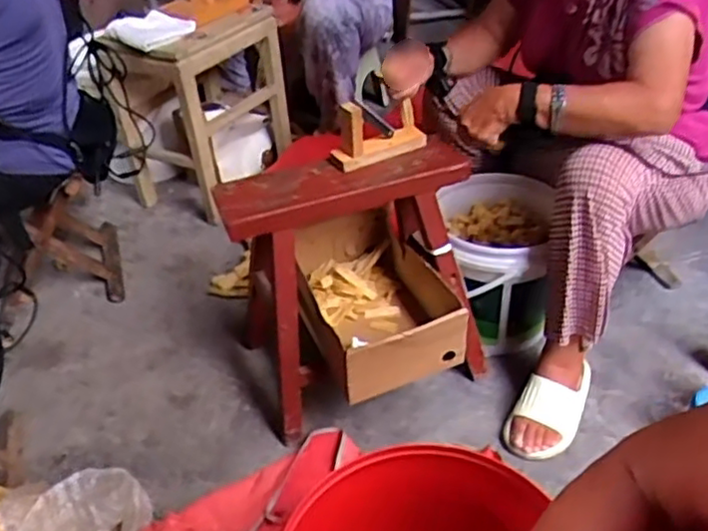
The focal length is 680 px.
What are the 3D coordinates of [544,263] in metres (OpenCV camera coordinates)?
(0.327, -0.004, 1.167)

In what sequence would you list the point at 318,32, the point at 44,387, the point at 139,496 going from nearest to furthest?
1. the point at 139,496
2. the point at 44,387
3. the point at 318,32

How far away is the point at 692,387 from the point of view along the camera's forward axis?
1202 mm

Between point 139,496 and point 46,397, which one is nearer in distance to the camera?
point 139,496

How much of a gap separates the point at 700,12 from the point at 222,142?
1.10m

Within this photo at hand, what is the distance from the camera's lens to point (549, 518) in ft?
1.32

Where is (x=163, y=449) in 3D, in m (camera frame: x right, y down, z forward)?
(-0.334, 0.321, 1.191)

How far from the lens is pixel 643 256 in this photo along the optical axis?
1.56 m

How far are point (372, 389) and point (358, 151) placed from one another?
1.249ft

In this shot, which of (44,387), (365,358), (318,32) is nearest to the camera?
(365,358)

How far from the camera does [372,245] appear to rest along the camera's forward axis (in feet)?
4.26

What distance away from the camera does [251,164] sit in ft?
5.96

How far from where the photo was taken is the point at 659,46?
1.04 metres

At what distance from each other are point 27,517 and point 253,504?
0.32 metres

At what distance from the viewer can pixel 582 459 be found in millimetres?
1139

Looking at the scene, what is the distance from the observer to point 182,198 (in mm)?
1816

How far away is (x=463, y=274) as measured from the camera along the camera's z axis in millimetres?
1198

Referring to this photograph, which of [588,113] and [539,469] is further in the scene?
[539,469]

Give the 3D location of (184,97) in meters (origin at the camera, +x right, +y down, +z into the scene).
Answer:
(-0.386, -0.383, 1.556)

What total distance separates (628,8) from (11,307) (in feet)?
4.37

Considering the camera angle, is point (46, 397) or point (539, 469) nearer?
point (539, 469)

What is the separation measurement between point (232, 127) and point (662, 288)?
43.27 inches

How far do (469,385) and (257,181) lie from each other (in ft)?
1.78
